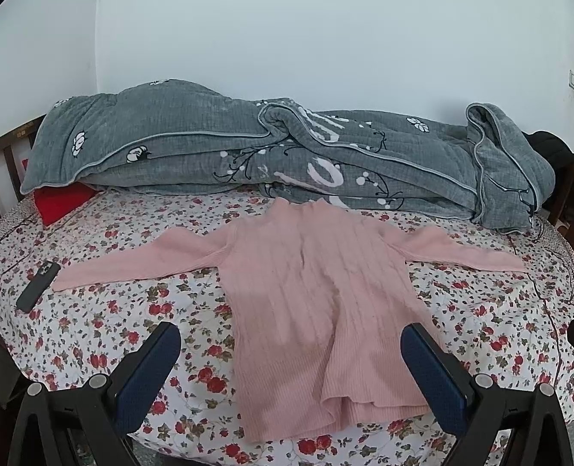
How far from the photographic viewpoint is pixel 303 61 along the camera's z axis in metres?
0.777

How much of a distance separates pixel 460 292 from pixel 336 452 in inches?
13.74

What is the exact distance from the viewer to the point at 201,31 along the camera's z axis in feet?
2.382

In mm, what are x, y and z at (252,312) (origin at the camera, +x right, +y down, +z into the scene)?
(-52, 119, 384)

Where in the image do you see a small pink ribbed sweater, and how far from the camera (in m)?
(312, 295), 0.413 m

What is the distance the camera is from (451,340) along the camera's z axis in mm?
322

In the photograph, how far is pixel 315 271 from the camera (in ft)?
1.484

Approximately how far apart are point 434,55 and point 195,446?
1.215m

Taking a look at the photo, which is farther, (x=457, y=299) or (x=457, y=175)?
(x=457, y=175)

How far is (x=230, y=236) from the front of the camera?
54.7 centimetres

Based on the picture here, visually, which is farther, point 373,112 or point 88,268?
point 373,112

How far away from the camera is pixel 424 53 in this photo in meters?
0.693

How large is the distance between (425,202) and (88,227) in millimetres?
932

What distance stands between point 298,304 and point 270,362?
11.1 centimetres

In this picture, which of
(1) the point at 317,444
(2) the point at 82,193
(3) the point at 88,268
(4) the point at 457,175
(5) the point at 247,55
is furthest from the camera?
(5) the point at 247,55

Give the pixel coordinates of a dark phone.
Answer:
(38, 286)

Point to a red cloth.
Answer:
[61,202]

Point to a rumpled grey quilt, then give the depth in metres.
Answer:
[278, 157], 0.643 metres

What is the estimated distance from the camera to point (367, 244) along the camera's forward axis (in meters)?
0.532

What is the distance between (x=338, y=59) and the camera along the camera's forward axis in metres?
0.760

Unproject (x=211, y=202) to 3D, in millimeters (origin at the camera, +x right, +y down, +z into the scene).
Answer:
(-203, -84, 688)
